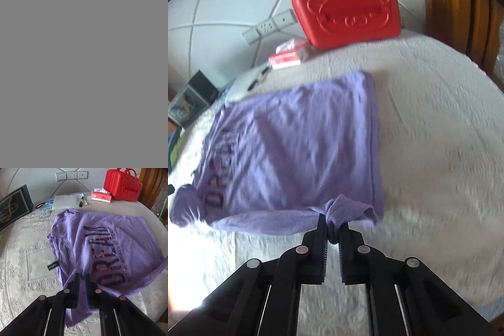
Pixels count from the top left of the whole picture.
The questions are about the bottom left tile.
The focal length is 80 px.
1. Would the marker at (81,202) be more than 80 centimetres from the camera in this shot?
no
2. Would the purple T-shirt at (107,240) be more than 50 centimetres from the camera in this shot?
no
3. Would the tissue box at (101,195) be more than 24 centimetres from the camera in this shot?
yes
